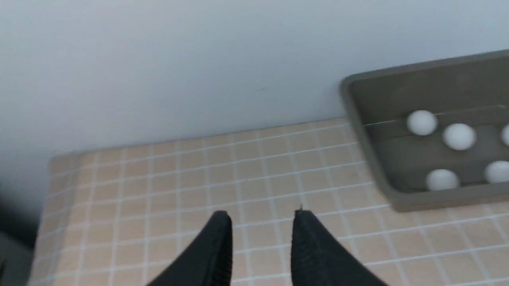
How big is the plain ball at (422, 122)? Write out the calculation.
True size ≈ 3.9 cm
Edges: (422, 110), (422, 135)
Apparent size = 135 − 110 = 25 px
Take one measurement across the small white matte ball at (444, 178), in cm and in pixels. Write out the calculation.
True size ≈ 4.0 cm
Edges: (426, 181), (457, 177)
Apparent size = √((457 − 426)² + (181 − 177)²) = 31 px
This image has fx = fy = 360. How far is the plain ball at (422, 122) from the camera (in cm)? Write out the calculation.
Depth = focal length × true size / apparent size = 360 × 3.9 / 25 = 56.2 cm
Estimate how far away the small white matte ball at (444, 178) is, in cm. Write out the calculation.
Depth = focal length × true size / apparent size = 360 × 4.0 / 31 = 46.5 cm
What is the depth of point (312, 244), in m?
0.092
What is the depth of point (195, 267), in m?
0.081
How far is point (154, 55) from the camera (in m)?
0.497
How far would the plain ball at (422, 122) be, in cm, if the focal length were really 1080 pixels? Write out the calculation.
Depth = focal length × true size / apparent size = 1080 × 3.9 / 25 = 168.5 cm
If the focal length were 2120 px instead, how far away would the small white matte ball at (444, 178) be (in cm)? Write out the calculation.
Depth = focal length × true size / apparent size = 2120 × 4.0 / 31 = 273.5 cm
